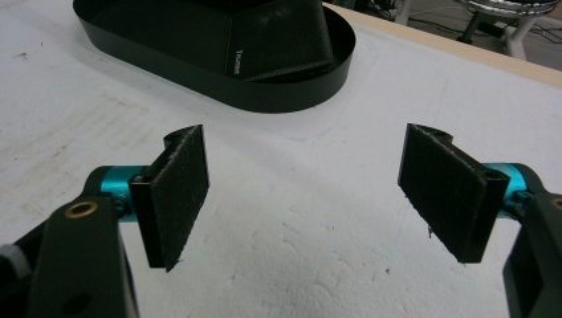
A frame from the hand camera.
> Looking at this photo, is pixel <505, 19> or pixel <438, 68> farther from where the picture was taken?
Pixel <505, 19>
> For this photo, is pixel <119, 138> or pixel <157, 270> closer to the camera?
Pixel <157, 270>
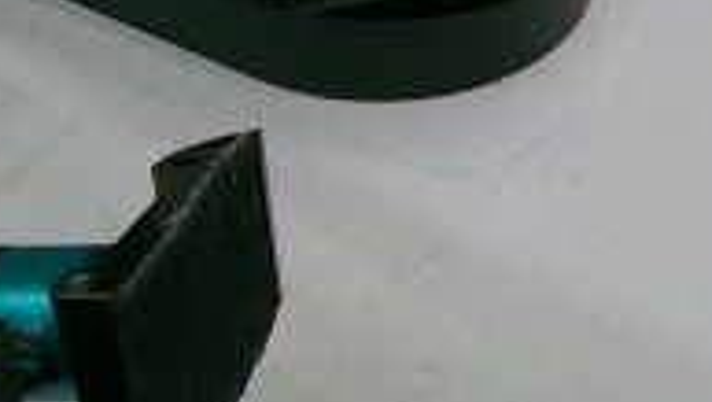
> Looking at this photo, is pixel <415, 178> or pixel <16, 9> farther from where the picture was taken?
Pixel <16, 9>
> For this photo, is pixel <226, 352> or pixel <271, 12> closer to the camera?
Pixel <226, 352>
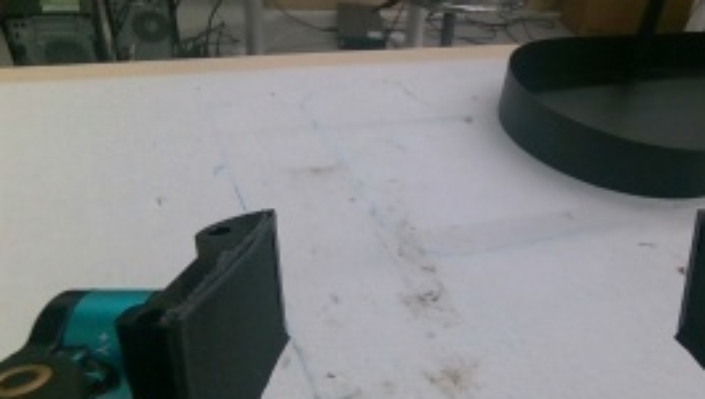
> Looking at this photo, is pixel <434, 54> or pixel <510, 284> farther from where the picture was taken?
Pixel <434, 54>
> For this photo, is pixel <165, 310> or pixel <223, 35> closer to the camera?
Pixel <165, 310>
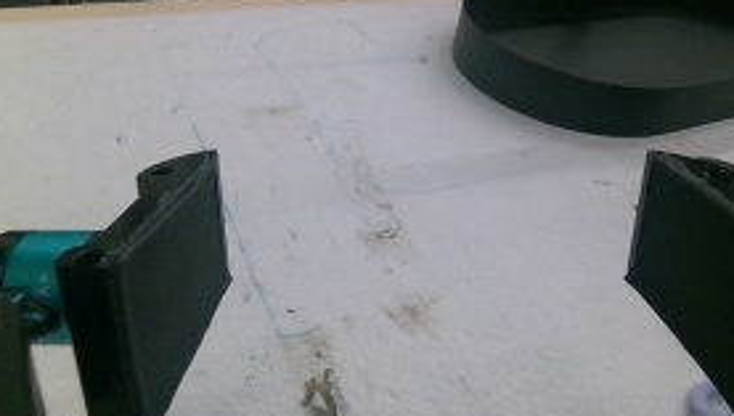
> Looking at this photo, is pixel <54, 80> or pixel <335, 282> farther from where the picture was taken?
Pixel <54, 80>
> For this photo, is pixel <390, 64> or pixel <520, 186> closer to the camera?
Pixel <520, 186>
